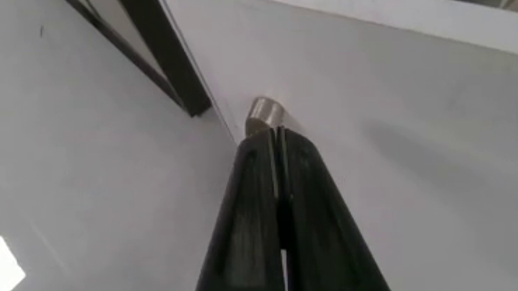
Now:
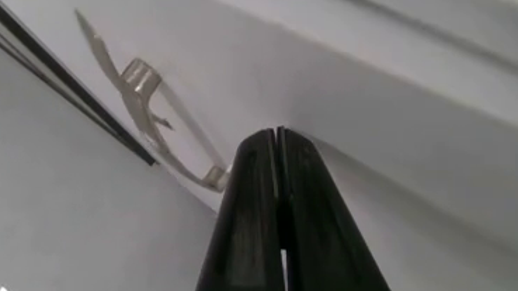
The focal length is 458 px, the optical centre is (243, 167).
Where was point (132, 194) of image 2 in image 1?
[171, 140]
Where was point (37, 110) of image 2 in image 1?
[82, 49]
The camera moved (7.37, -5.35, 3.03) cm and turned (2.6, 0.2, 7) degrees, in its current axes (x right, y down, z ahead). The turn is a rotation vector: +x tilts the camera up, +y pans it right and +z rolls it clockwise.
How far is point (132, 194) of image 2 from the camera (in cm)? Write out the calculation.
Match in image 1: (171, 140)
Lens distortion: small
Corrected for the turn = (171, 140) rotated by (-2.6, -0.2, -7) degrees = (168, 170)
Shift in x = 168 - 132 = 36 px
Pixels from centre = 168 - 243 = -75 px
Depth = (focal length * move right - pixels from centre * move ahead) / shift = (458 * 7.37 - (-75) * 3.03) / 36 = (3375.46 - (-227.25)) / 36 = 3602.71 / 36 = 100.1 cm
